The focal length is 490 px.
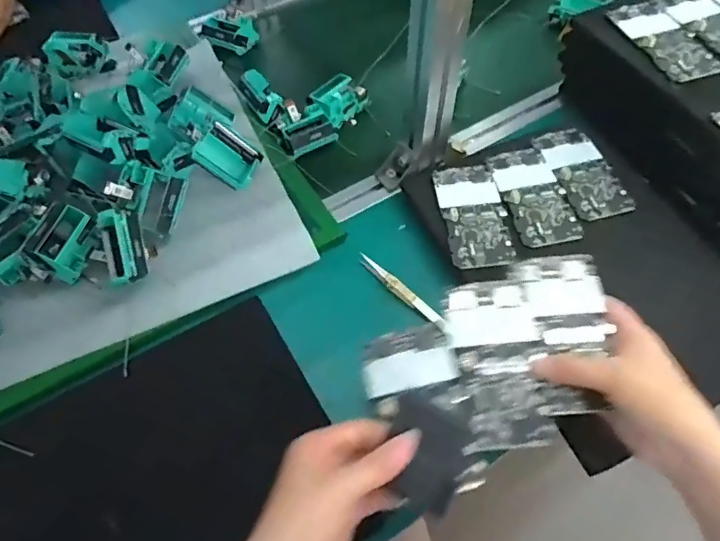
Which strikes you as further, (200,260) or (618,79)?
(618,79)

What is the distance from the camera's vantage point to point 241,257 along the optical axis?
501 mm

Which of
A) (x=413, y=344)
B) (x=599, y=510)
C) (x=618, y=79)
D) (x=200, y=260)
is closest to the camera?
(x=413, y=344)

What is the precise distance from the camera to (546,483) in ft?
3.393

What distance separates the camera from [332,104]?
62.1 cm

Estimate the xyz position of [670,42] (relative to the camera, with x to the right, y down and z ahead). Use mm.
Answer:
(337, -247, 526)

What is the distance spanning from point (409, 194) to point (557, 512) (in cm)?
79.1

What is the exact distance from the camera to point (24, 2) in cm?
67.8

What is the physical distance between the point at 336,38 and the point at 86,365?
0.654 m

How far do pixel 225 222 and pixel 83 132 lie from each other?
0.592 ft

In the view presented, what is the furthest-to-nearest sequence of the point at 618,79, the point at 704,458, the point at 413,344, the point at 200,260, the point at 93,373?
the point at 618,79, the point at 200,260, the point at 93,373, the point at 413,344, the point at 704,458

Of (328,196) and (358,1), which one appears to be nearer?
(328,196)

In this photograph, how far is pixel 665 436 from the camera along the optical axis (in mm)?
319

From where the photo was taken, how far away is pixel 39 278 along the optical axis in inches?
18.25

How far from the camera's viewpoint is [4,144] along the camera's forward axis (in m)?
0.531

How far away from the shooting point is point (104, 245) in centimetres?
47.9

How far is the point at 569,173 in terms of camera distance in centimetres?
54.3

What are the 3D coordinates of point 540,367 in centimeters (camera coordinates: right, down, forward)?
(13.6, 7.4, 36.7)

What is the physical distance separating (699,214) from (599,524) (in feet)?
1.759

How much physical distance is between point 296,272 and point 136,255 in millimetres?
152

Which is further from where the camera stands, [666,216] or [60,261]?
[666,216]

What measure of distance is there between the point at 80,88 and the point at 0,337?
1.119ft

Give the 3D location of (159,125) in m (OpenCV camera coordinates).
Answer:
(-0.225, -0.162, 0.544)
